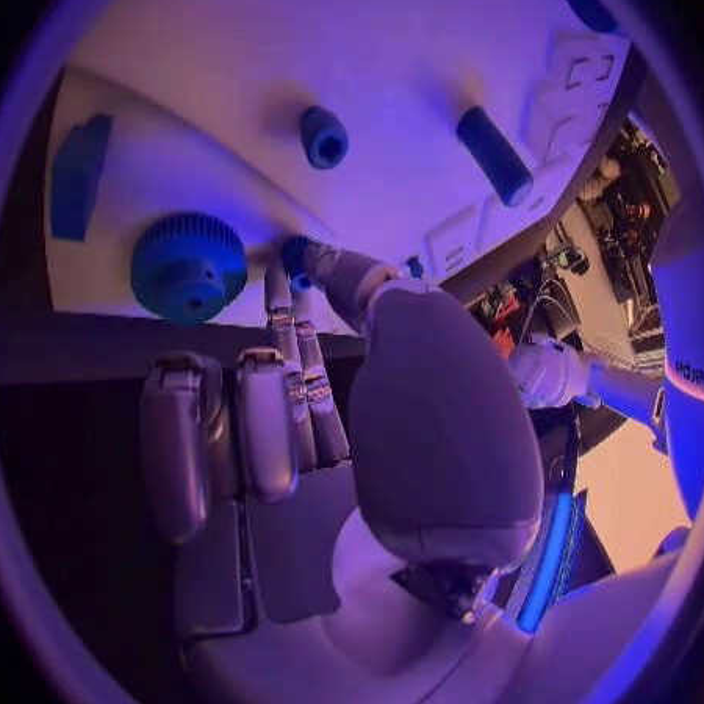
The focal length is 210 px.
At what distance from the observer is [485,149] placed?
0.062m

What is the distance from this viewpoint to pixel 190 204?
0.062 meters

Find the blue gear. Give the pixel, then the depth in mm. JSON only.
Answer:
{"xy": [188, 266], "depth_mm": 72}

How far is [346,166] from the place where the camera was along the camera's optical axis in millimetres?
77

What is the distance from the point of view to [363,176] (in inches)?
3.37

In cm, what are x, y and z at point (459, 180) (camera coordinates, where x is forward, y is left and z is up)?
(10.9, -7.0, 8.9)

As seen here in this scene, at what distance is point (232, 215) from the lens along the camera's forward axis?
0.255ft

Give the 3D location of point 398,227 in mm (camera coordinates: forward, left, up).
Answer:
(140, -33, 72)

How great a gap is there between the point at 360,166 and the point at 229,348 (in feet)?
0.661

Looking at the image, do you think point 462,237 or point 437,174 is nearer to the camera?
point 437,174

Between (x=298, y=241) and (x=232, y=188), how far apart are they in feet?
0.158

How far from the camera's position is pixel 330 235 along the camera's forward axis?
122mm

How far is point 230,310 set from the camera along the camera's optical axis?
5.81 inches

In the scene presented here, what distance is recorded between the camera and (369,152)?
74 mm

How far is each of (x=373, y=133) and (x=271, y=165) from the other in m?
0.041

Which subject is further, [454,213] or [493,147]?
[454,213]

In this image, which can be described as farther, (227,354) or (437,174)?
(227,354)

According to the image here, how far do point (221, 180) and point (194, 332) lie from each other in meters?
0.133
